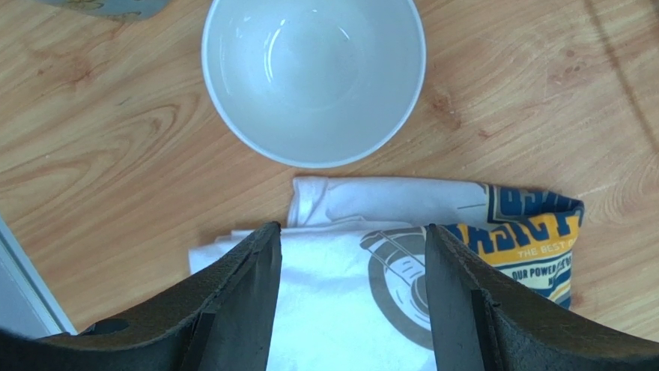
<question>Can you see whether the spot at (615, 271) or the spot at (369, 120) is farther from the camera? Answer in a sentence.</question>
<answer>Of the spot at (615, 271) and the spot at (369, 120), the one with the larger depth is the spot at (615, 271).</answer>
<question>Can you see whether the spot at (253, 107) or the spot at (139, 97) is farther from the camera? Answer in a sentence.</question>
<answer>In terms of distance to the camera, between the spot at (253, 107) and the spot at (139, 97) the larger belongs to the spot at (139, 97).</answer>
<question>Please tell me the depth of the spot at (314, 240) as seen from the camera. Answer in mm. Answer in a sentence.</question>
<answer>In this image, the depth of the spot at (314, 240) is roughly 327 millimetres.</answer>
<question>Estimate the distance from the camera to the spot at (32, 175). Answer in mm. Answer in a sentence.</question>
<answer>The range from the camera to the spot at (32, 175) is 361 millimetres.</answer>
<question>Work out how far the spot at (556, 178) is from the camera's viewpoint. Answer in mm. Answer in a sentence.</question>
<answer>From the viewpoint of this photo, the spot at (556, 178) is 334 millimetres away.</answer>
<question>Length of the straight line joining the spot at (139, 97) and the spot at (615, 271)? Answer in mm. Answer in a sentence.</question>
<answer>The spot at (615, 271) lies at a distance from the spot at (139, 97) of about 363 millimetres.</answer>
